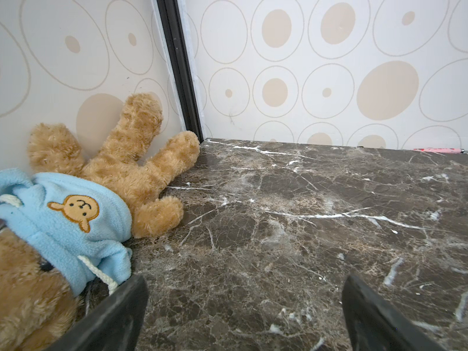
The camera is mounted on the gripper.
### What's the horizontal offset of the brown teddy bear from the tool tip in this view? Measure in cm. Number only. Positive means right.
-17.1

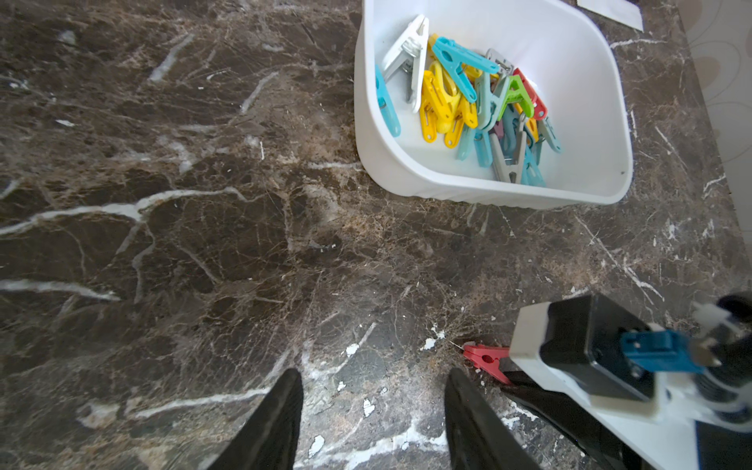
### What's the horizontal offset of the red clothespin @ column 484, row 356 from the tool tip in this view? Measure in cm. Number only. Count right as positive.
9.3

